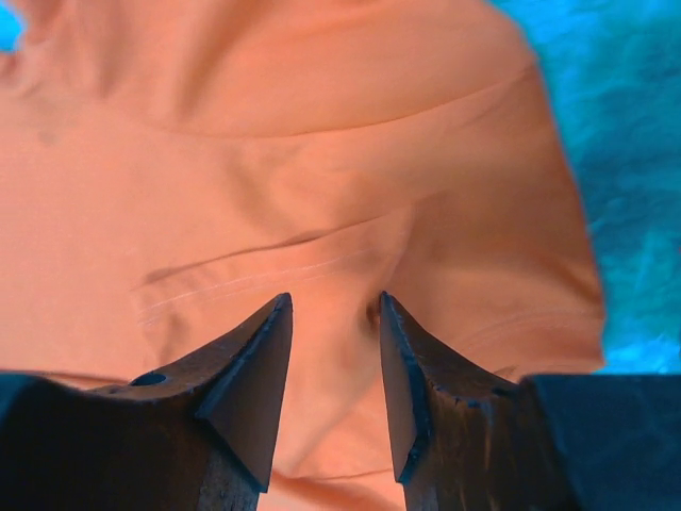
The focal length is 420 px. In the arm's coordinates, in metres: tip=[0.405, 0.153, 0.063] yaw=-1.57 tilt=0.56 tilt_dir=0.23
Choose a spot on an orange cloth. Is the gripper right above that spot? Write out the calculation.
Orange cloth: pixel (211, 157)
Spot straight below the gripper: (350, 266)
Offset right in the image: about -0.058 m
Offset up in the image: about 0.048 m
Image right, in the arm's axes = (cos(yaw), sin(yaw)) = (cos(-1.57), sin(-1.57)) = (0.001, -1.000)
Image up, in the arm's axes = (-sin(yaw), cos(yaw)) = (1.000, 0.001)
Move = offset right * image right + offset up * image up = -0.058 * (0.001, -1.000) + 0.048 * (1.000, 0.001) = (0.048, 0.058) m
Goal = tip + move = (0.405, 0.153) + (0.048, 0.058) = (0.453, 0.211) m
Distance to move = sqrt(0.048^2 + 0.058^2) = 0.075 m
Lined up (within 0.02 m)? 0.075 >= 0.02, so no
